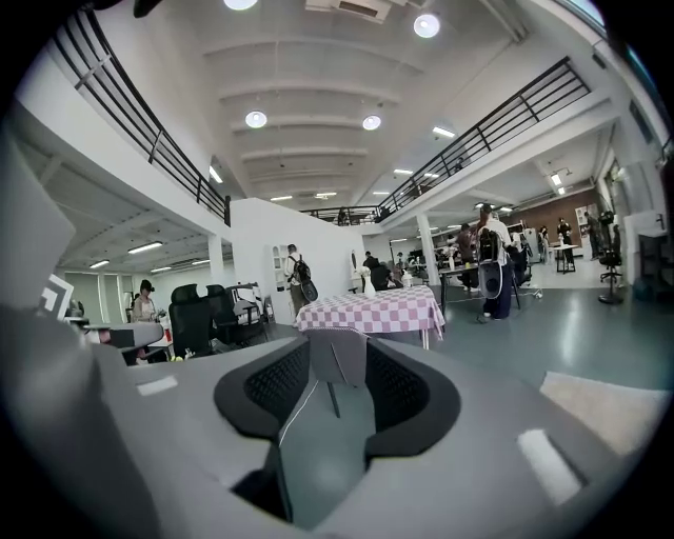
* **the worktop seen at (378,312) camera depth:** 116 centimetres
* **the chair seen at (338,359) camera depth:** 72 centimetres
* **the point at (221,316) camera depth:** 190 centimetres
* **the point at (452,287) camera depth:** 405 centimetres
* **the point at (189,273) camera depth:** 464 centimetres
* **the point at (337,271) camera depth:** 443 centimetres
